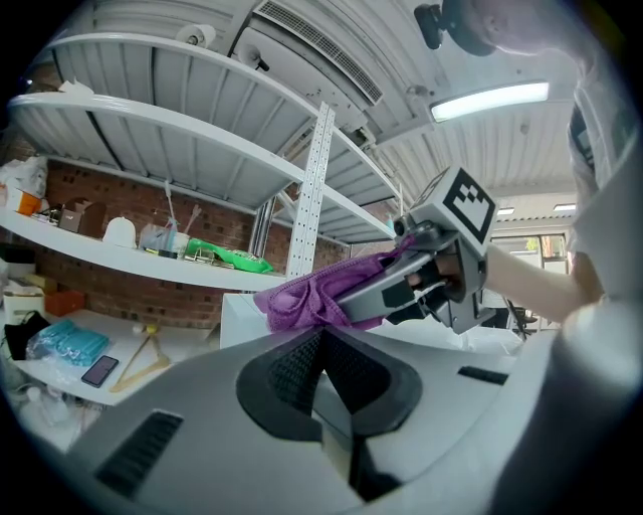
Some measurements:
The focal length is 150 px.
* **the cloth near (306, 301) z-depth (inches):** 4.9
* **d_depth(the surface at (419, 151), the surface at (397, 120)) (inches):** 14.8
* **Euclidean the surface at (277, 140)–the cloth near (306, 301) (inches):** 43.6
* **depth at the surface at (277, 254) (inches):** 47.0
